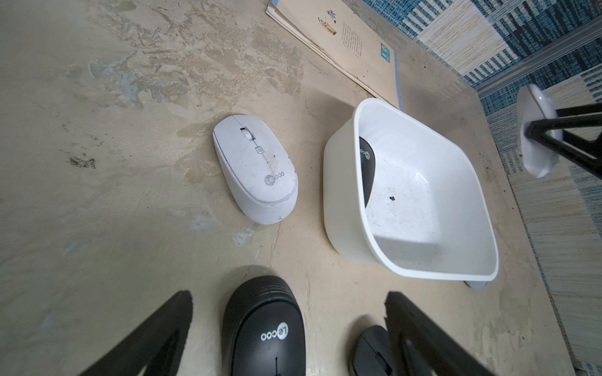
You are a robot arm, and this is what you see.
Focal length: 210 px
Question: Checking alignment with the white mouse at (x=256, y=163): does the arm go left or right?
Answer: left

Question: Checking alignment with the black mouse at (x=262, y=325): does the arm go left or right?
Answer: left

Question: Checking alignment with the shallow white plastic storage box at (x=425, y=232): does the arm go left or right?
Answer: right

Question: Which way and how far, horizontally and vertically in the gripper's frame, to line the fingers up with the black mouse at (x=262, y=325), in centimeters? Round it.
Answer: left 2 cm; down 5 cm

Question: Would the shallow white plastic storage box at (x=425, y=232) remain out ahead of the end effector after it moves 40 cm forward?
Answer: no

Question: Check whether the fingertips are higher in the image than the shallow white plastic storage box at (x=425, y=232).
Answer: no

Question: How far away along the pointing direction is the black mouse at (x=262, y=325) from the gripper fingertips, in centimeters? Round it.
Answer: 2 cm

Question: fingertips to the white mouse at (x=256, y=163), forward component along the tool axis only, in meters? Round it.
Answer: 0.10 m

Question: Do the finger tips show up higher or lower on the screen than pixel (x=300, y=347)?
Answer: higher

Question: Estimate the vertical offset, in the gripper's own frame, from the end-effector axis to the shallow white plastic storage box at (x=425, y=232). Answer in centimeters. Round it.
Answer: down 11 cm

